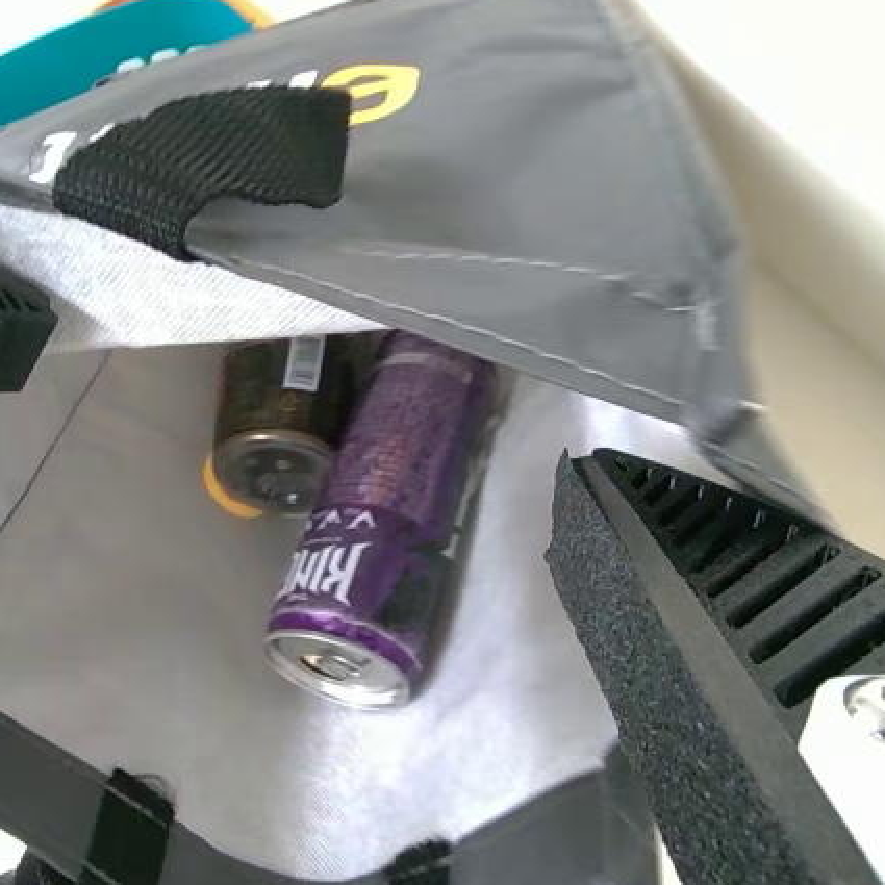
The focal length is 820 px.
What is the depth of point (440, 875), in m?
0.259
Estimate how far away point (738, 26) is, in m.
0.338
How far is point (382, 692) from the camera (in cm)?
30.3
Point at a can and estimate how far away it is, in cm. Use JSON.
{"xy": [359, 600], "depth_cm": 28.5}
